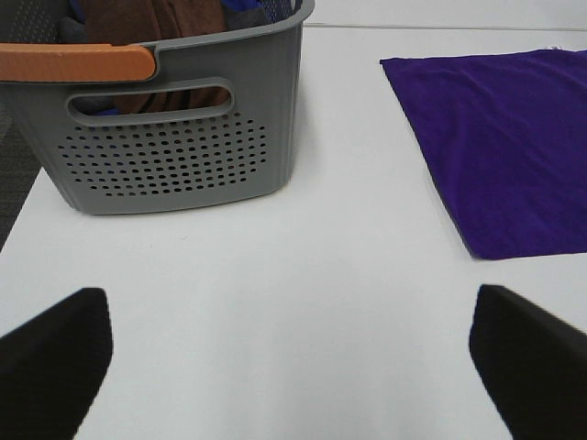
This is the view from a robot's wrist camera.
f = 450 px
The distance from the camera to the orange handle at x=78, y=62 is 295 millimetres.
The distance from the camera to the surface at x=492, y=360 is 112 millimetres.
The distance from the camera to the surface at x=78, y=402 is 104 millimetres.
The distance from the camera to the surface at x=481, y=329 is 117 millimetres.
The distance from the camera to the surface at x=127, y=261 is 412 millimetres.
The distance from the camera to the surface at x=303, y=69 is 619 millimetres.
